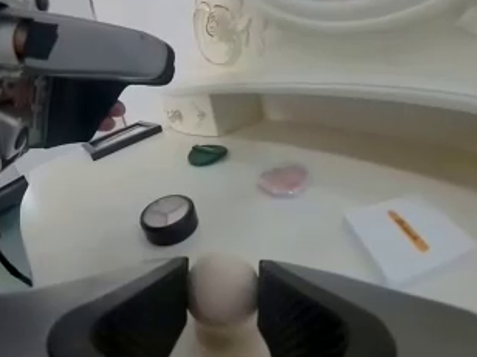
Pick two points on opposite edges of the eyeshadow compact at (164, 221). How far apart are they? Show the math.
True span ≈ 4.7 cm
Endpoints: (141, 229), (196, 211)
Span in the image = √((196 - 141)² + (229 - 211)²) = 58 px
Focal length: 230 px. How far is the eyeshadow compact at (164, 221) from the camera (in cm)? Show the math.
Distance from the camera = focal length · true span / span in the image = 230 · 4.7 / 58 = 18.6 cm
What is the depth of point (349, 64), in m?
0.288
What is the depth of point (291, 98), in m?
0.376
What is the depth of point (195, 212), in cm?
19.8
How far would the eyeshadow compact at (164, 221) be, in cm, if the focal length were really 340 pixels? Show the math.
Distance from the camera = focal length · true span / span in the image = 340 · 4.7 / 58 = 27.6 cm
